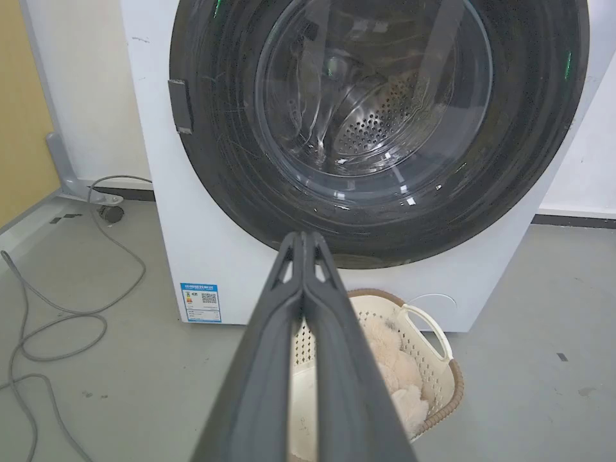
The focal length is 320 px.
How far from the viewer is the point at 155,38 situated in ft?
1.183

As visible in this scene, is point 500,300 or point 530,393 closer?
point 530,393

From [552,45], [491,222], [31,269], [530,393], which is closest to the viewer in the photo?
[552,45]

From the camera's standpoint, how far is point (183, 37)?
341mm

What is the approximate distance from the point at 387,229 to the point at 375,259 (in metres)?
0.056

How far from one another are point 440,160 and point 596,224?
1.116 meters

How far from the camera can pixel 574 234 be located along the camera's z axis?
109.7 cm

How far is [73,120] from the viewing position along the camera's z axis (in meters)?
0.946

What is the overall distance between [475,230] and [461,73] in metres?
0.227

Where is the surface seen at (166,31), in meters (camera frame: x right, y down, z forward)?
(-0.166, -0.234, 0.356)

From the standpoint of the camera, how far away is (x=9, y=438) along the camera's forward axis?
18.98 inches

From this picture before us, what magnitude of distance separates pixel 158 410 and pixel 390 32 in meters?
0.689

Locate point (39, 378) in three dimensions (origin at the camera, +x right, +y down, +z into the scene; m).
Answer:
(-0.497, 0.275, 0.567)

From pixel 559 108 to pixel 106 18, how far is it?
3.407ft

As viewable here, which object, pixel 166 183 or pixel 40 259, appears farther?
pixel 40 259

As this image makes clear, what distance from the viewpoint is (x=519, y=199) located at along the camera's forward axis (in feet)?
1.451

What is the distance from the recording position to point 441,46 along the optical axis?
39.3 cm

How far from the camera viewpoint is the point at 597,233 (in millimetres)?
1113

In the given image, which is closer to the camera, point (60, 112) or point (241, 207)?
point (241, 207)

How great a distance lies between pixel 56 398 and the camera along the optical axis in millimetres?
542

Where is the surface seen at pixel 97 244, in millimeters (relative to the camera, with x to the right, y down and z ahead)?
(-605, 40, 897)

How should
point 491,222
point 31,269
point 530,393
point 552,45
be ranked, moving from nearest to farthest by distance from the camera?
point 552,45 < point 491,222 < point 530,393 < point 31,269

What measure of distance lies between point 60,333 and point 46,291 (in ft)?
0.513
